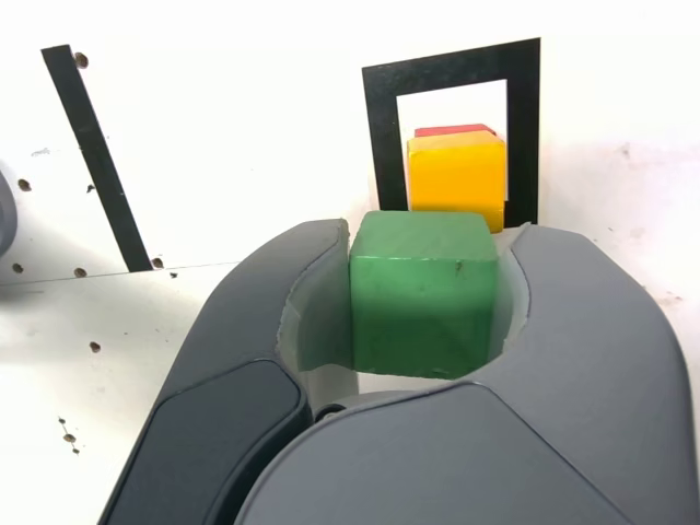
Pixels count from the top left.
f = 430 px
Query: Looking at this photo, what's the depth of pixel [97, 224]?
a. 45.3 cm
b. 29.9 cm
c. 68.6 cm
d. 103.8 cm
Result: b
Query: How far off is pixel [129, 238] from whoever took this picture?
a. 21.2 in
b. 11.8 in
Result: b
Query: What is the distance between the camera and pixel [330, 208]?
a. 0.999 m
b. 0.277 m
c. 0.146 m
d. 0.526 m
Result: b
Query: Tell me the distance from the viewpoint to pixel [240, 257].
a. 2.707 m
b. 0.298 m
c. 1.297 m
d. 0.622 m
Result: b
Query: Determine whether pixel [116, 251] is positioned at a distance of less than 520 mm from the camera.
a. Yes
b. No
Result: a
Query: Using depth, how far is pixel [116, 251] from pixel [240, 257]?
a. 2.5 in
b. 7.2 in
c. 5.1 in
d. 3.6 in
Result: d
